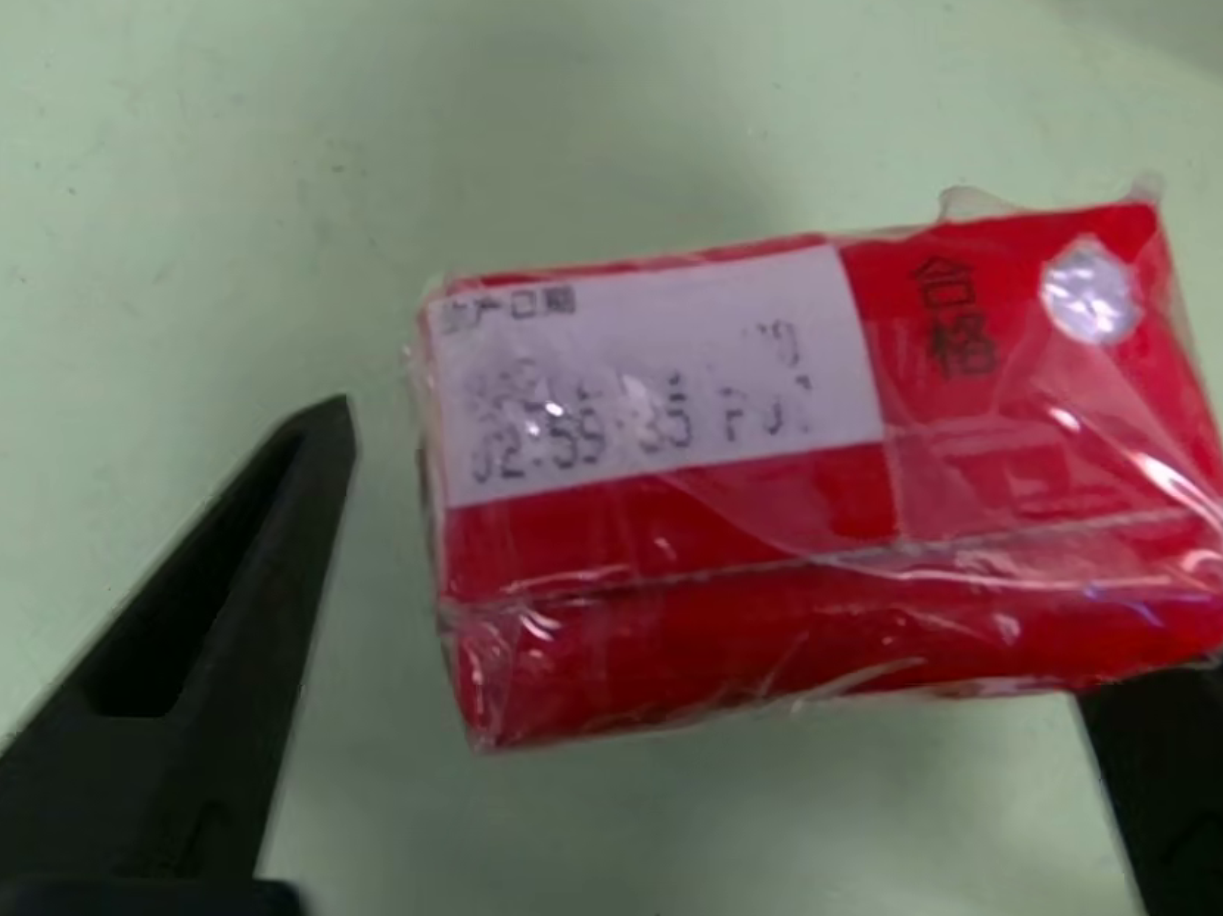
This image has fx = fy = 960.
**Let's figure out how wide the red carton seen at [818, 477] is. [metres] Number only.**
0.028

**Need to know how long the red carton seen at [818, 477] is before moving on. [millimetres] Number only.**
46

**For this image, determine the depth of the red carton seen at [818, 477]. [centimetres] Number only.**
5.3

